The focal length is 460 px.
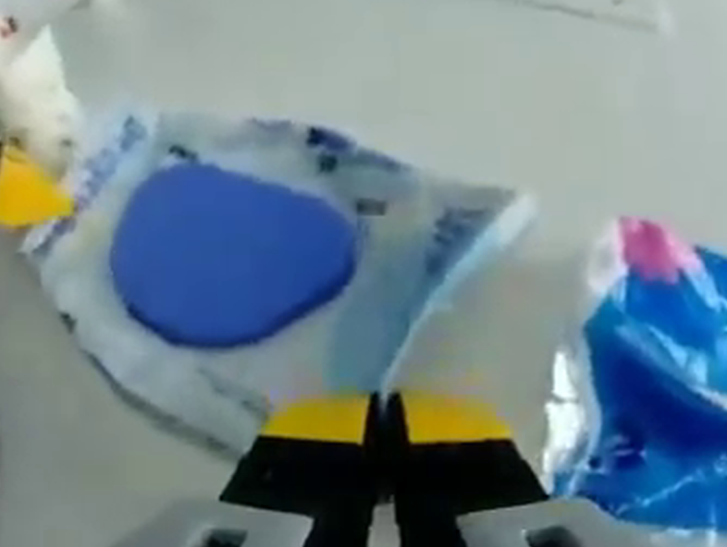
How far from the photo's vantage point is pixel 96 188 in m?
0.202

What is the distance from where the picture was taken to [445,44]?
244 millimetres

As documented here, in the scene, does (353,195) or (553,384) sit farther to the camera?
(353,195)

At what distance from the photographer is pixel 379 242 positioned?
0.158m

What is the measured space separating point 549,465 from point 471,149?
0.449 ft

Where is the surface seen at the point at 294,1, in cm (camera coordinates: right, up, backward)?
(-5.8, 21.8, -32.4)

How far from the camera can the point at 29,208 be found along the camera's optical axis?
0.557 ft

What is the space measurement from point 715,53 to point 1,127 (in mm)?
435

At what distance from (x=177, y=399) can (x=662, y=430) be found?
0.467 ft

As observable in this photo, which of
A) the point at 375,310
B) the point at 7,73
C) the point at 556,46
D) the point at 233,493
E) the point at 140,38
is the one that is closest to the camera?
the point at 233,493

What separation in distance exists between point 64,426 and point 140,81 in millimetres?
247

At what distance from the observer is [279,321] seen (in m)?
0.145

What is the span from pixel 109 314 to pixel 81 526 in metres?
0.082

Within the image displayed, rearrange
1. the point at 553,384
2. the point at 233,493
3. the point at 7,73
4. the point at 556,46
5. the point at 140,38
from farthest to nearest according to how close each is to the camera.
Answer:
the point at 140,38
the point at 556,46
the point at 7,73
the point at 553,384
the point at 233,493

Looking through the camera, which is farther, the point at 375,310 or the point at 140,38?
the point at 140,38

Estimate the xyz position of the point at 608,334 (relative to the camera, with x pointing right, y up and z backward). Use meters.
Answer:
(0.056, -0.016, -0.096)

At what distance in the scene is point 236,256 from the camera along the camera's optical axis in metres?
0.161

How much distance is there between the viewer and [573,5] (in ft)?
0.845

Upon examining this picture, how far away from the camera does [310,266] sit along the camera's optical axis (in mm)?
154

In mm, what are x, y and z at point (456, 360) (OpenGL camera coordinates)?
(28, -27, -138)

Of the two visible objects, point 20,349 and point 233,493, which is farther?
point 20,349

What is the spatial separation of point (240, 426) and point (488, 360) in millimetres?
77

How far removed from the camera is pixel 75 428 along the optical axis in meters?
0.140
